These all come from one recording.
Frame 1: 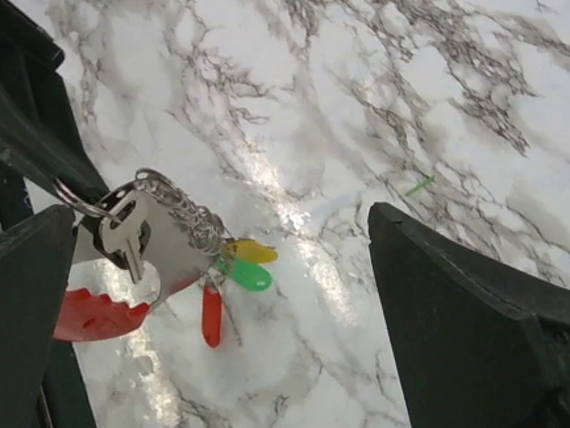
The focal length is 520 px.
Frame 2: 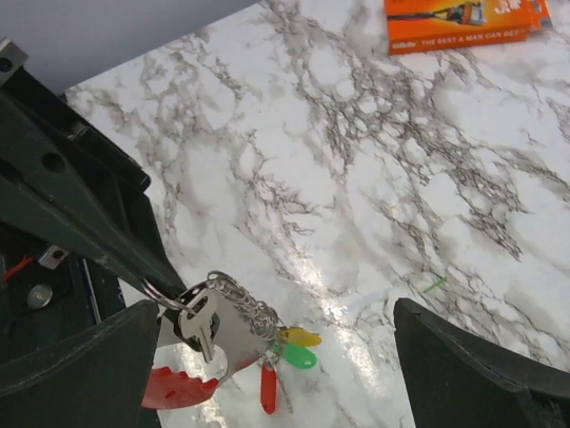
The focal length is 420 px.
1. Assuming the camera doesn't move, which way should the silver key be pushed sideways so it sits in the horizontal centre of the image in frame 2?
right
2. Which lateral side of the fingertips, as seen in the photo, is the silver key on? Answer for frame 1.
left
